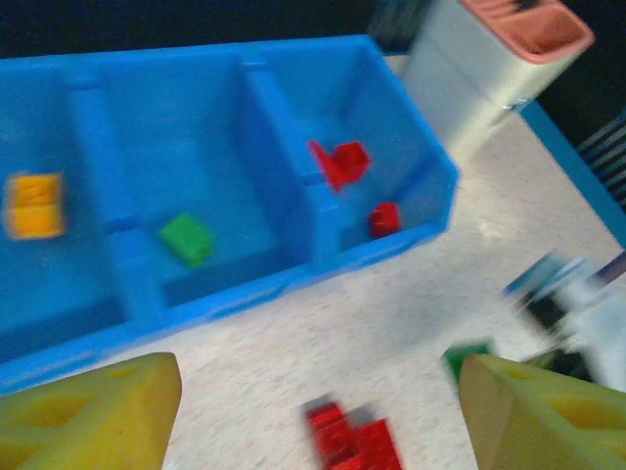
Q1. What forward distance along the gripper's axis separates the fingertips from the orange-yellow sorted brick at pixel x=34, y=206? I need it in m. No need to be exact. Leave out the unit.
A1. 0.22

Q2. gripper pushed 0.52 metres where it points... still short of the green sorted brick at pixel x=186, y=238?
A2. No.

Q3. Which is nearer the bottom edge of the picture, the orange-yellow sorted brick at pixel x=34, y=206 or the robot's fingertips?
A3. The robot's fingertips.

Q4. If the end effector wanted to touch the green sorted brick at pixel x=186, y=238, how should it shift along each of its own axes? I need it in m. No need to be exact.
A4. 0.12 to the left, 0.09 down, 0.24 forward

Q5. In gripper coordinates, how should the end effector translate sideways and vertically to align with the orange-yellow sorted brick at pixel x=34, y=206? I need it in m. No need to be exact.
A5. 0.24 to the left, 0.05 down

